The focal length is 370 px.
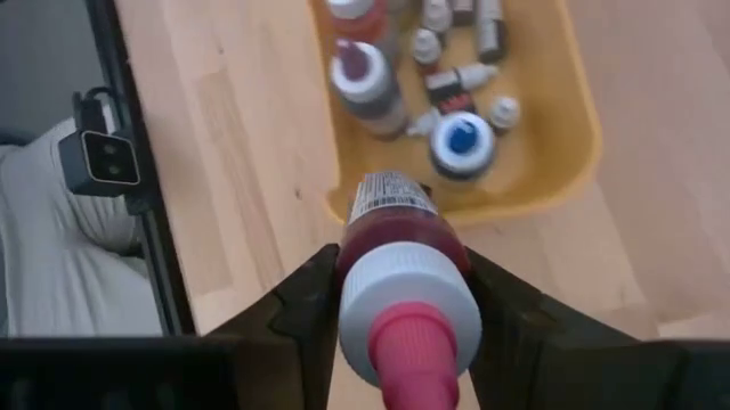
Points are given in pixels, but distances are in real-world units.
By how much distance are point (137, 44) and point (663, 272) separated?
1.497ft

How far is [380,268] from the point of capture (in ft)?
0.230

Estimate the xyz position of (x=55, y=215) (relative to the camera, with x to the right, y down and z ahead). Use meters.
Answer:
(-0.342, 0.011, 0.405)

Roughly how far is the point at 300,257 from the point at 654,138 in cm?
25.7

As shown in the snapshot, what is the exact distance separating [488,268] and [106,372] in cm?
7.6

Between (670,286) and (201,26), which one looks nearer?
(670,286)

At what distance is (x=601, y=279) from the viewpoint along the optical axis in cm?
23.7

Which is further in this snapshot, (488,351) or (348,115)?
(348,115)

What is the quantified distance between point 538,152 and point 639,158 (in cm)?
6.4

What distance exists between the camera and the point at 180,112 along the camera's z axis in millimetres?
324

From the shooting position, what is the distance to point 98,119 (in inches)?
12.21

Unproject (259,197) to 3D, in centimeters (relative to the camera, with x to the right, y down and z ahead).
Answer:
(-8.4, -0.7, 30.0)

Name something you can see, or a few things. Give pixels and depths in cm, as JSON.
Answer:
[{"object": "white collar", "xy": [406, 279], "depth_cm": 6.7}]

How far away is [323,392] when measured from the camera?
0.253ft

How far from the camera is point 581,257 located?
241mm

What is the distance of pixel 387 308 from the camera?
0.224 feet

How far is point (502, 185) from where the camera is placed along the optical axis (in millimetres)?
247

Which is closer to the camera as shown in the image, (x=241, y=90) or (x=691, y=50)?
(x=691, y=50)
